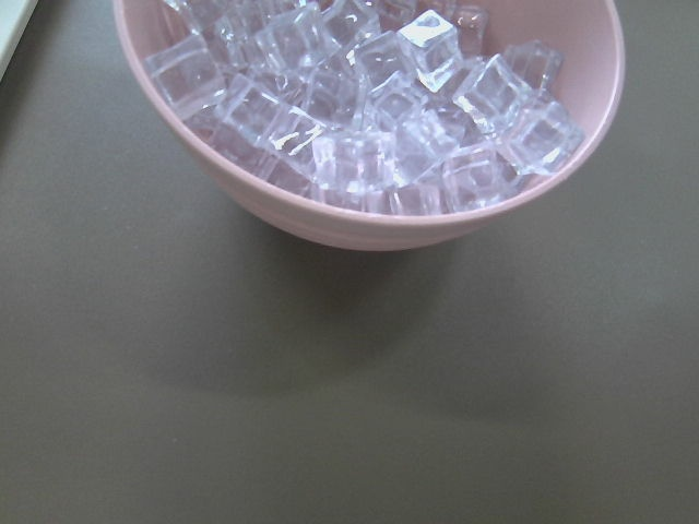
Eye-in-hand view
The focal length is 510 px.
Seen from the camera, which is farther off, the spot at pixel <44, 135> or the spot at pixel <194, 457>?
It's the spot at pixel <44, 135>.
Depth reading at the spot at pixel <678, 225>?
I'd say 30.4 centimetres.
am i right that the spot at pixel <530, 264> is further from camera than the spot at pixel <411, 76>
yes
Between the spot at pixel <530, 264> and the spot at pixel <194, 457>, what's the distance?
Roughly 19.6 centimetres in a straight line.
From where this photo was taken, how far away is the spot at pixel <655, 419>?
It's about 25.9 centimetres away.
